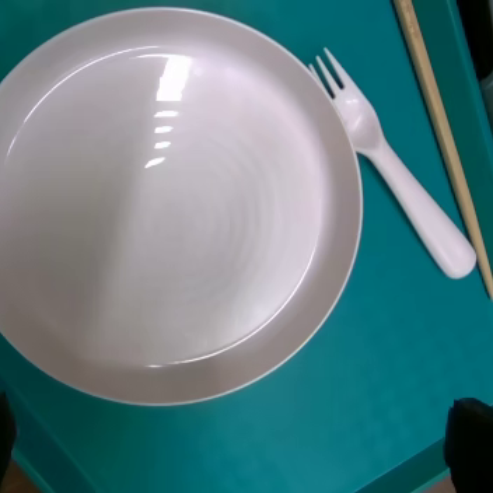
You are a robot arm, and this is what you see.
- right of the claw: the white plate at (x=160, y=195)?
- no
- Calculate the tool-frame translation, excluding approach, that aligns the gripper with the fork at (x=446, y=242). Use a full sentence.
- The gripper should go 0.124 m to the right and 0.037 m down.
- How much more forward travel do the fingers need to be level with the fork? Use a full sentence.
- The fingertips would draw level with the fork after a forward move of 0.167 m.
